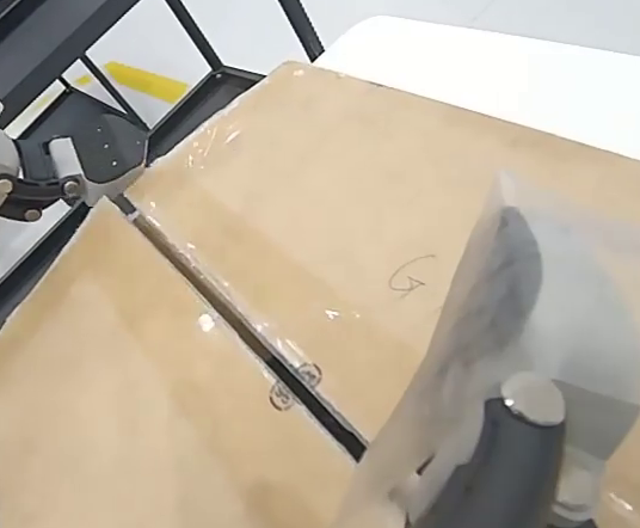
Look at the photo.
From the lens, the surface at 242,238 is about 24.2 centimeters away.
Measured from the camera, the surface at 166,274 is 24.7 centimeters away.
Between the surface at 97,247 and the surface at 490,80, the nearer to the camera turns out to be the surface at 97,247.
